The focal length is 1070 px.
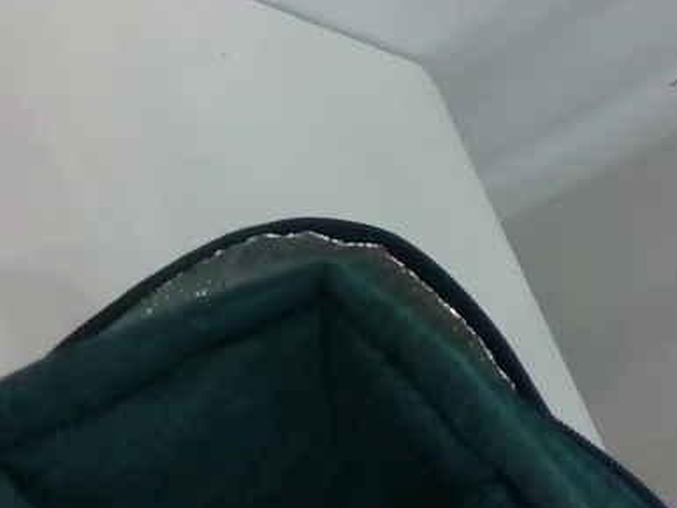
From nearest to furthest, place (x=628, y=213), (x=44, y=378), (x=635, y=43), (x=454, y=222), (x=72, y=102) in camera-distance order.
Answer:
(x=44, y=378), (x=72, y=102), (x=454, y=222), (x=635, y=43), (x=628, y=213)

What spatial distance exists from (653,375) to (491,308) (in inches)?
31.01

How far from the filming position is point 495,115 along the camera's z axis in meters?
1.076

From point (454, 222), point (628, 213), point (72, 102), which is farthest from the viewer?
point (628, 213)

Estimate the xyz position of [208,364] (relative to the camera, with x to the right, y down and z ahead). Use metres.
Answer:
(-0.021, 0.018, 0.170)

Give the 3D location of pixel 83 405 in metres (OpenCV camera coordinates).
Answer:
(-0.039, 0.023, 0.163)

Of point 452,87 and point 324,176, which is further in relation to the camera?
point 452,87

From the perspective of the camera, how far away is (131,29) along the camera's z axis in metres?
0.530

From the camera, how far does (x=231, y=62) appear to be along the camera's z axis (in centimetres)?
60.6

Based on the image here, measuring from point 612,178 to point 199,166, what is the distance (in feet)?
3.461

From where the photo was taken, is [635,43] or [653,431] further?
[653,431]

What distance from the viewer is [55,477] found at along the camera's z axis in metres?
0.161

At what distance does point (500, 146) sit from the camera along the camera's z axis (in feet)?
3.911

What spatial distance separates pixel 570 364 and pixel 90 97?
117.5 cm

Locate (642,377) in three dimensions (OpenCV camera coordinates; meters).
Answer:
(0.427, 0.173, 1.496)

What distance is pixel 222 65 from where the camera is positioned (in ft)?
1.957

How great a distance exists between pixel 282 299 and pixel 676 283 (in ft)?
4.502

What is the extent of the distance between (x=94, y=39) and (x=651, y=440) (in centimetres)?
119.9

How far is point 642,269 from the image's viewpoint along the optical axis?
1.480m

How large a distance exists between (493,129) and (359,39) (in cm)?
37.0

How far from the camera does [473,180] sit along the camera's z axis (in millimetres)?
891

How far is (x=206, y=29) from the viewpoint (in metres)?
0.599
